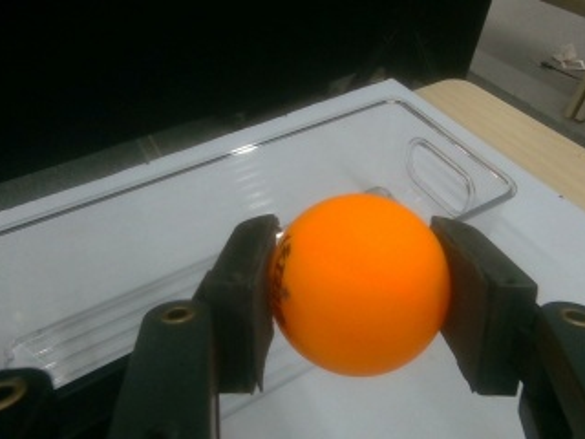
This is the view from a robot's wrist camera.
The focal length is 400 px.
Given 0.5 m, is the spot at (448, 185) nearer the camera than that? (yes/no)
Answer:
Yes
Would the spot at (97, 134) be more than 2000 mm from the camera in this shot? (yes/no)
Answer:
No
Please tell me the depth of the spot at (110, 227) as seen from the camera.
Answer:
Depth: 20.7 cm.
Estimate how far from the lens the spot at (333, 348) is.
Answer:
I'd estimate 7.8 cm.
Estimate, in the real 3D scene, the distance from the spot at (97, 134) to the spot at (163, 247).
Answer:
Roughly 104.7 cm in a straight line.
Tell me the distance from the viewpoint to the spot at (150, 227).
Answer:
Around 22.0 cm.
